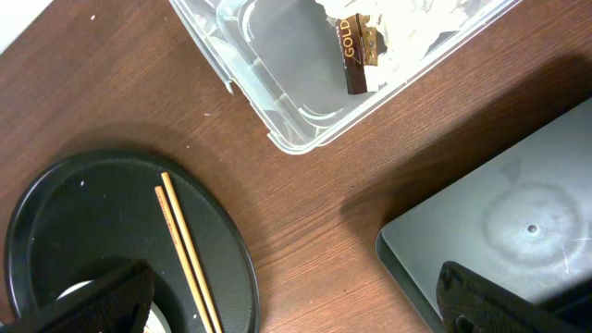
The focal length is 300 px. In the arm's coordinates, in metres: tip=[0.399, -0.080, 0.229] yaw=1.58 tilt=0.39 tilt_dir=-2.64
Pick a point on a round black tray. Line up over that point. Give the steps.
Round black tray: at (87, 226)
Going straight down, the gripper lands at: (336, 180)
Gap right in the picture ≈ -0.323 m
Gap up in the picture ≈ -0.071 m
Picture right, in the arm's axes = (cos(yaw), sin(yaw)) = (cos(1.58), sin(1.58)) = (-0.009, 1.000)
Picture up, in the arm's axes = (-sin(yaw), cos(yaw)) = (-1.000, -0.009)
Move = gap right × picture right + gap up × picture up = -0.323 × (-0.009, 1.000) + (-0.071) × (-1.000, -0.009) = (0.074, -0.322) m
Goal = tip + move = (0.399, -0.080) + (0.074, -0.322) = (0.473, -0.402) m
Length of the move = √(0.074² + (-0.322)²) = 0.330 m
Lined up before moving (within 0.02 m)? 0.330 ≥ 0.02, so no
